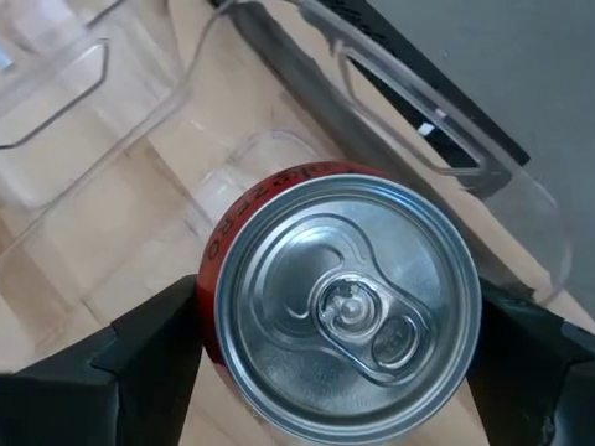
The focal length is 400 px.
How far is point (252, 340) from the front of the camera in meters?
0.080

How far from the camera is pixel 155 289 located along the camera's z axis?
244 mm

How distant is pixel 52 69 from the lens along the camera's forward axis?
27.2 cm

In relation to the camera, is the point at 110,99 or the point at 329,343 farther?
the point at 110,99

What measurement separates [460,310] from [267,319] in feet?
0.135

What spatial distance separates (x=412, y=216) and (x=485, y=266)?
169 mm

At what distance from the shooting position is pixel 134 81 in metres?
0.271

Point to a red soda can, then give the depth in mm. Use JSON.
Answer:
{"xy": [341, 304], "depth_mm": 82}

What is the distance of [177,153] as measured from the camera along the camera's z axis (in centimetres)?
26.1

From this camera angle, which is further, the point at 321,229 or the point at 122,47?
the point at 122,47

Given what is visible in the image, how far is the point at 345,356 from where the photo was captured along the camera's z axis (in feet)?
0.267

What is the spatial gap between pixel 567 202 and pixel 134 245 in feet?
4.091

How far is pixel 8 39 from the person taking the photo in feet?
0.906

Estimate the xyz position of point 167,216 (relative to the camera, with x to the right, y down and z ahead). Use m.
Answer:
(-0.082, -0.004, 0.253)

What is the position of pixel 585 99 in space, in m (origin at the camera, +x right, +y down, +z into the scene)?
(0.847, -0.363, 1.215)

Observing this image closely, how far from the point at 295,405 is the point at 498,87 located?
1.366m

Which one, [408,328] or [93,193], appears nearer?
[408,328]

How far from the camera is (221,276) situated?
80mm
